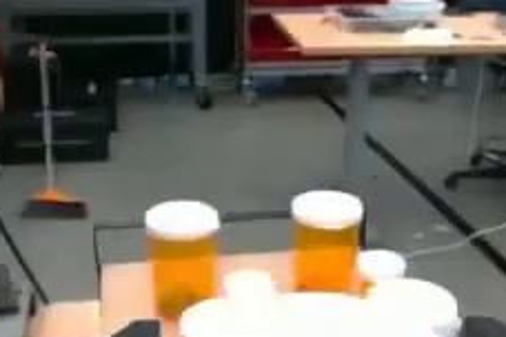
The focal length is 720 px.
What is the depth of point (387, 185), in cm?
324.7
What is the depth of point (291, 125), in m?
3.939
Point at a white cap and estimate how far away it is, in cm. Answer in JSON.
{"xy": [183, 220], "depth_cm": 44.0}
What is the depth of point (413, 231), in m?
2.827
